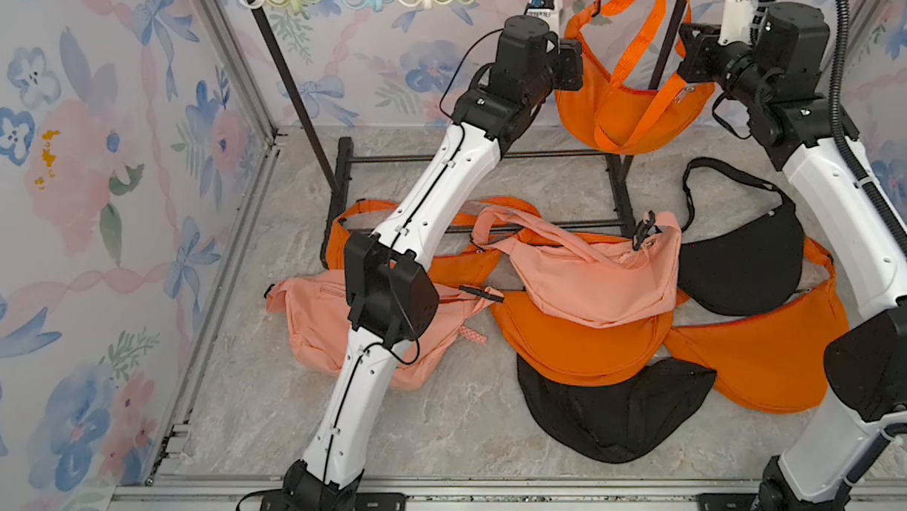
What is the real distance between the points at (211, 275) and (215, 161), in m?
0.218
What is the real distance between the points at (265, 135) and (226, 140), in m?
0.143
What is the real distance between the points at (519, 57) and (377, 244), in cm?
27.6
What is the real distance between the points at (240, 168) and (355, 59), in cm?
33.8
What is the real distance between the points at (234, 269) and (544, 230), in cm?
58.7
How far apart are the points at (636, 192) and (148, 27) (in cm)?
91.0
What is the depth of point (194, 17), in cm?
99.8
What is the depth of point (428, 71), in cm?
116.4
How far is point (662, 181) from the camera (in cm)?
115.2
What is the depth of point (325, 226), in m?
1.058
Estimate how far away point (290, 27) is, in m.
1.075
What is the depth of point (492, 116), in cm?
66.8
